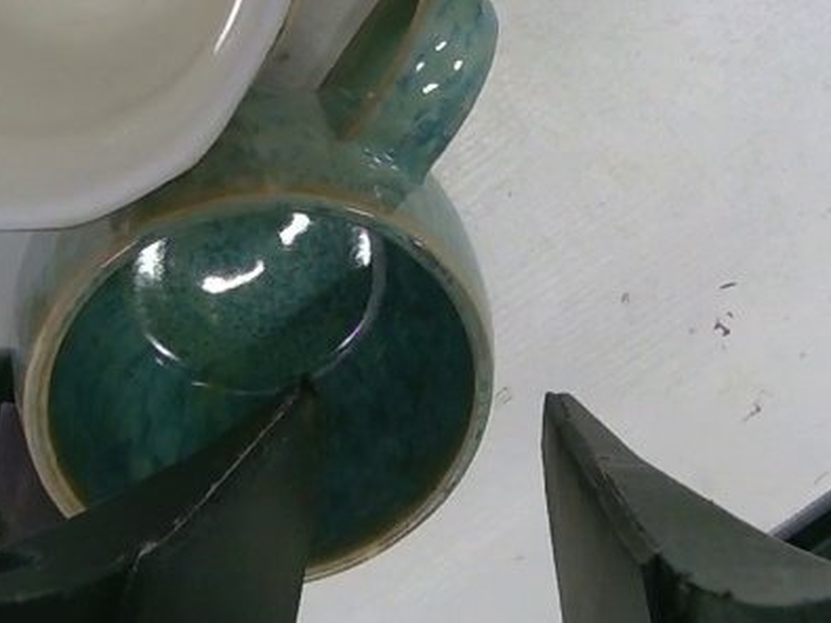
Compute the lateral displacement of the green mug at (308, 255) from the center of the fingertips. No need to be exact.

Left by 4 cm

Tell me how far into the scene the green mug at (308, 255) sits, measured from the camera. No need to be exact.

23 cm

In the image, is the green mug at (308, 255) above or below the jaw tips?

Above

